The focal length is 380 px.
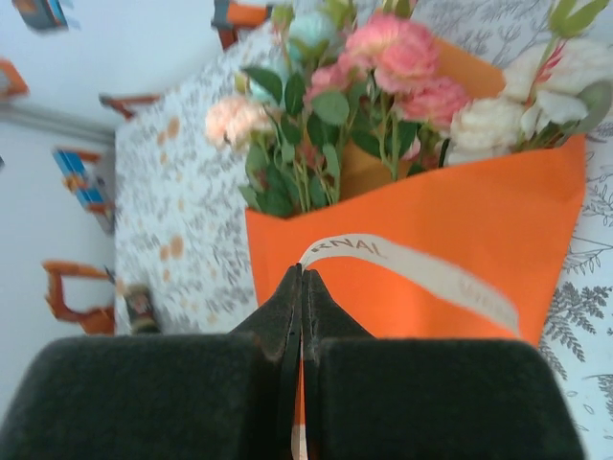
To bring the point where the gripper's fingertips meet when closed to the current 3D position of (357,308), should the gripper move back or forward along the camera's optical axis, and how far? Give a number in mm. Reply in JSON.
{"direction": "forward", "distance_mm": 175}

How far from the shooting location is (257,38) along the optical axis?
0.51 meters

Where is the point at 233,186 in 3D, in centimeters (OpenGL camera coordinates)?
(-10.4, 5.8, -52.1)

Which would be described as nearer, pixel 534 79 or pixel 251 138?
pixel 534 79

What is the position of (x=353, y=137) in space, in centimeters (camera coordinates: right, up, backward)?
(4.0, 7.9, -32.9)

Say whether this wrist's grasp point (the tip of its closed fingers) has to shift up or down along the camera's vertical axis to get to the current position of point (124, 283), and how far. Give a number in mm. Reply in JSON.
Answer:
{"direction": "down", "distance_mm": 85}

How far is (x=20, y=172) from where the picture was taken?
2.314ft

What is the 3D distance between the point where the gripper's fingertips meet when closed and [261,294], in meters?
0.28

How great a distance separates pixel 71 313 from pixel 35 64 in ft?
1.49

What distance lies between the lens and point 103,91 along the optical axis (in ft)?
2.22

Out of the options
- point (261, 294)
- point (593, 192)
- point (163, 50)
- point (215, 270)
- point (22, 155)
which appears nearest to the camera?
point (593, 192)

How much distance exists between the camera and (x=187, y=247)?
58.6 cm

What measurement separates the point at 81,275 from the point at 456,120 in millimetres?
770

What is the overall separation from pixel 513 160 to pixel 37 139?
0.84 metres

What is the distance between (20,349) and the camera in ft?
2.19

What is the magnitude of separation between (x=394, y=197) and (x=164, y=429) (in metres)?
0.29

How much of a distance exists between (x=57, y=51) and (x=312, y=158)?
0.47 metres

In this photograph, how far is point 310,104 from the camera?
354 millimetres

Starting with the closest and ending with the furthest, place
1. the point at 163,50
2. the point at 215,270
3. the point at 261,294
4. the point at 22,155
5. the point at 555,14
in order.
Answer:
the point at 555,14
the point at 261,294
the point at 215,270
the point at 163,50
the point at 22,155

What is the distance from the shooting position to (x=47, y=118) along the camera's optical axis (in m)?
0.73

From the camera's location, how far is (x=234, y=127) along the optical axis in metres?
0.43

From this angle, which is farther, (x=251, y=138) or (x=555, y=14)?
(x=251, y=138)

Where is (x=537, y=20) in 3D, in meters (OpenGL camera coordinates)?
(0.179, 0.163, -0.292)

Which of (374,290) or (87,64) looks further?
(87,64)

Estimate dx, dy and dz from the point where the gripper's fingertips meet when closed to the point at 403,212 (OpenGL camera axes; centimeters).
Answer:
(7.8, 3.2, -15.1)

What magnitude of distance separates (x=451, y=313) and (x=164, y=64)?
57.5 centimetres

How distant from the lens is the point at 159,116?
0.67m
